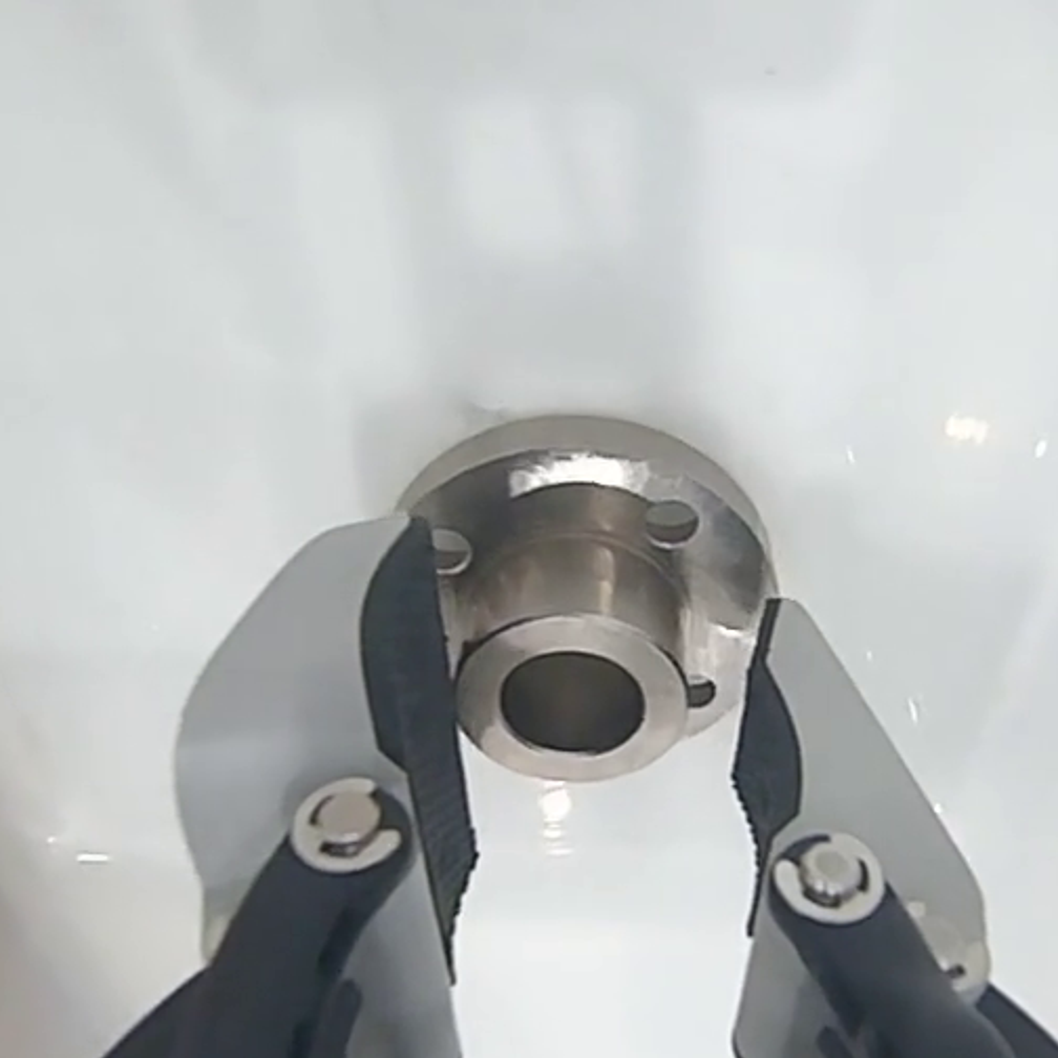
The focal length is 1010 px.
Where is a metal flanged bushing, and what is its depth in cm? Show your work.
Position in the image: (601, 559)
Edges: (553, 419), (648, 761)
Size in the image = sqrt((648 - 553)**2 + (761 - 419)**2) = 355 px
Real size ~ 4.7 cm
Distance from the camera = focal length * real size / size in the image = 1010 * 4.7 / 355 = 13.4 cm
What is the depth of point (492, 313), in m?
0.118
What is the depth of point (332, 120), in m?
0.105
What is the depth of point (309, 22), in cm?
9.9
